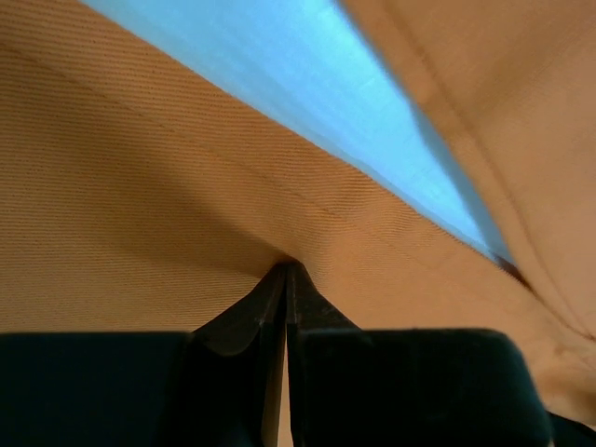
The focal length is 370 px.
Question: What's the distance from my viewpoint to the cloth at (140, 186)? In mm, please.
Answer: 108 mm

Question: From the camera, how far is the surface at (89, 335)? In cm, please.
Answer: 3.4 cm

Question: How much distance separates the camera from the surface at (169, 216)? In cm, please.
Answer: 11.6 cm

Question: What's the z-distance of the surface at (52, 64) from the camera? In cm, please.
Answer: 8.4 cm

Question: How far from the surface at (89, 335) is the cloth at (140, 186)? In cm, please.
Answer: 8.2 cm

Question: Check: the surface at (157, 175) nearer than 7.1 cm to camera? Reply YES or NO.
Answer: NO

